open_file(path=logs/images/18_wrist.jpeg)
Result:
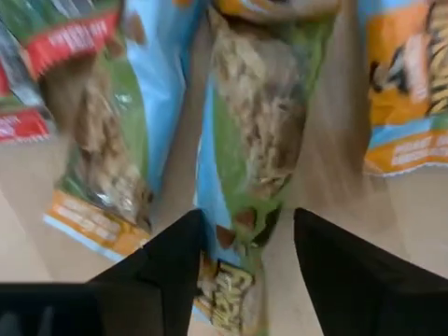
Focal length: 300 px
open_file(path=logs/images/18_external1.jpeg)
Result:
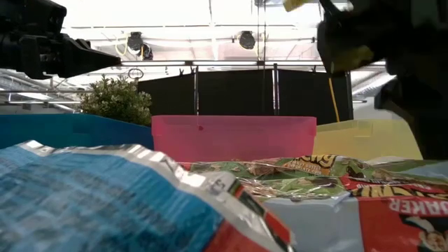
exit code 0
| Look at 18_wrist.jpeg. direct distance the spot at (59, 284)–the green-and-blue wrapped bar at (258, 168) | 6.1 cm |
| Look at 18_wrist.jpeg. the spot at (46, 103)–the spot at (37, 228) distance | 5.3 cm |
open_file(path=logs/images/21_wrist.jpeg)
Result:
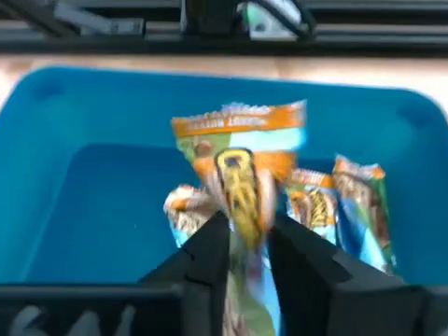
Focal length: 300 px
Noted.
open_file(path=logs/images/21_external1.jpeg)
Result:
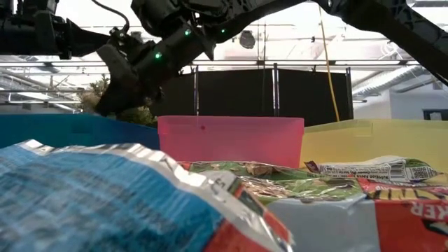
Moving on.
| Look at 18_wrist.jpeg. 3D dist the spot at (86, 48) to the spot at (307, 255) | 9.3 cm |
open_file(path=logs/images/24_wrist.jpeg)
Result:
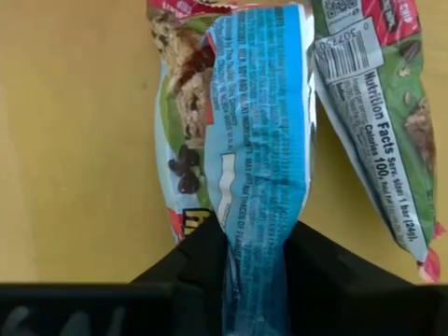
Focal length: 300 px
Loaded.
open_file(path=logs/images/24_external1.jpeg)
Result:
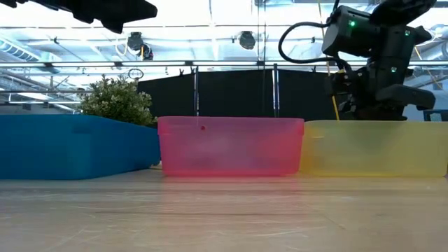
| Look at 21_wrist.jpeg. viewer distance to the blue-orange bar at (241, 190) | 10.6 cm |
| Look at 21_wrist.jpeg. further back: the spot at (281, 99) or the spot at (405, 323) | the spot at (281, 99) |
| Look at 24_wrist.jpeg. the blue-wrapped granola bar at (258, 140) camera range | 8.2 cm |
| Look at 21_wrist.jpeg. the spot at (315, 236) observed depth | 8.2 cm |
